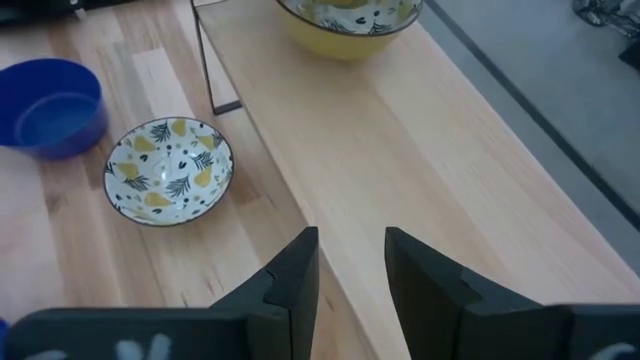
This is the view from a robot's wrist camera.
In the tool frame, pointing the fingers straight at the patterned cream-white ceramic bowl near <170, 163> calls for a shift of 18 centimeters left and 5 centimeters down.
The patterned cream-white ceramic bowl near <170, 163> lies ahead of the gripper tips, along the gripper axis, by 25 centimeters.
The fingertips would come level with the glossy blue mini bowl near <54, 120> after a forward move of 28 centimeters.
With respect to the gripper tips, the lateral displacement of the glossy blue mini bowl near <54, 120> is 33 centimeters left.
